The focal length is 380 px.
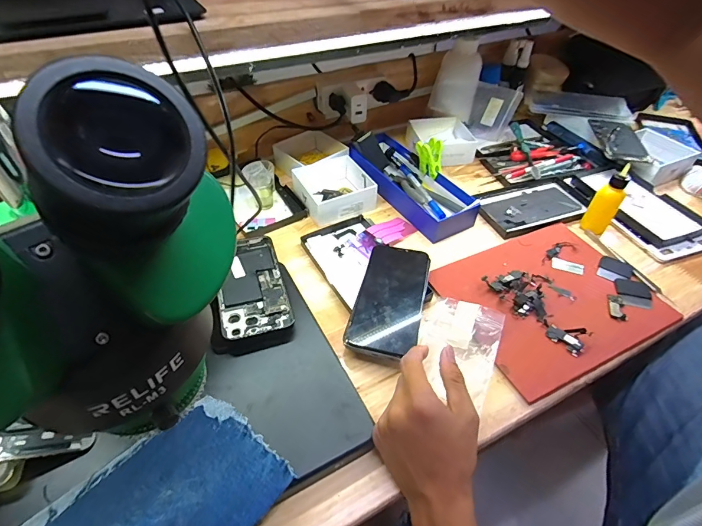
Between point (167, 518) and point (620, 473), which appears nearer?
point (167, 518)

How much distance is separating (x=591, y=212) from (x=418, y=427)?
17.24 inches

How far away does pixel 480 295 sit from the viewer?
1.558 feet

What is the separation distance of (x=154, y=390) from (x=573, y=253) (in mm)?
532

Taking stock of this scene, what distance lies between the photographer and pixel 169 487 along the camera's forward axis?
0.314 m

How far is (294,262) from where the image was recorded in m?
0.522

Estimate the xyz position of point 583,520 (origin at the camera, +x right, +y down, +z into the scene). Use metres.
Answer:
(0.506, 0.561, 0.833)

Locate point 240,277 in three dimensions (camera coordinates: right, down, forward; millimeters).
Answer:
(-133, 17, 460)

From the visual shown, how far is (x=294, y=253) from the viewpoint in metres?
0.536

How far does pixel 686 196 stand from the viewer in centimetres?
61.8

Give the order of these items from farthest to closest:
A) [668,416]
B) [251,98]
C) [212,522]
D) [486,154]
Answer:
[486,154], [251,98], [668,416], [212,522]

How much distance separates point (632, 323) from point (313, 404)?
0.376 meters

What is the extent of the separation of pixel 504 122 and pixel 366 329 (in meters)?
0.551

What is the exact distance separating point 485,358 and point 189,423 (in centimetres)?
30.4

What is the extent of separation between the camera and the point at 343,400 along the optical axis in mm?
372

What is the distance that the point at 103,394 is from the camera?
0.172 metres

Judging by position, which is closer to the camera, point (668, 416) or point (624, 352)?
point (624, 352)

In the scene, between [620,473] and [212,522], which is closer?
[212,522]

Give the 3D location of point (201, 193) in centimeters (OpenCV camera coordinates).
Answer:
(-5.9, -2.7, 15.1)

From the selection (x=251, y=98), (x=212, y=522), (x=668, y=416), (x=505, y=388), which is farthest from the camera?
(x=251, y=98)

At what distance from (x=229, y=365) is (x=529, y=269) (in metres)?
0.391

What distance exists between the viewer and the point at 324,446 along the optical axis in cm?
34.0

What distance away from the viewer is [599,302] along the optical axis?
1.526 feet
